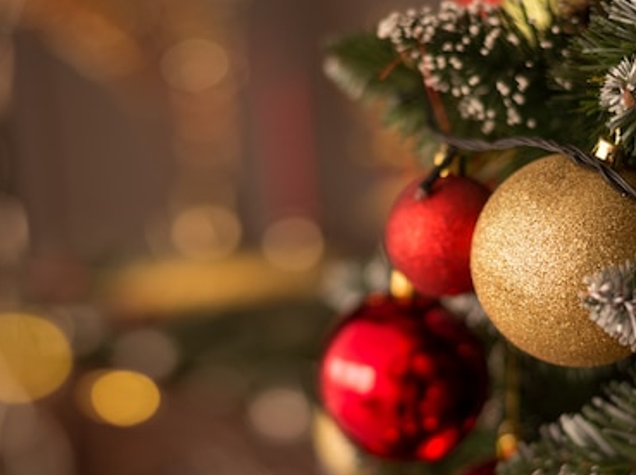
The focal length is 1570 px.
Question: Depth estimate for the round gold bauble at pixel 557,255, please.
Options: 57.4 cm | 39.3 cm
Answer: 57.4 cm

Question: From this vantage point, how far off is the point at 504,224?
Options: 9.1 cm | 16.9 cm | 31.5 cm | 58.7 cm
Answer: 58.7 cm

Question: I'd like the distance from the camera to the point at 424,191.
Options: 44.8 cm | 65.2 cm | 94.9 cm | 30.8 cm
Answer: 65.2 cm

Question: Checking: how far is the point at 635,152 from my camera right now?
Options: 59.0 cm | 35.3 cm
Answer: 59.0 cm

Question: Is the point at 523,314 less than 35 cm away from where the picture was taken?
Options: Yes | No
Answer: No

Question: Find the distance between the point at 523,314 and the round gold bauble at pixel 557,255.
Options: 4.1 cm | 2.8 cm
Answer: 2.8 cm

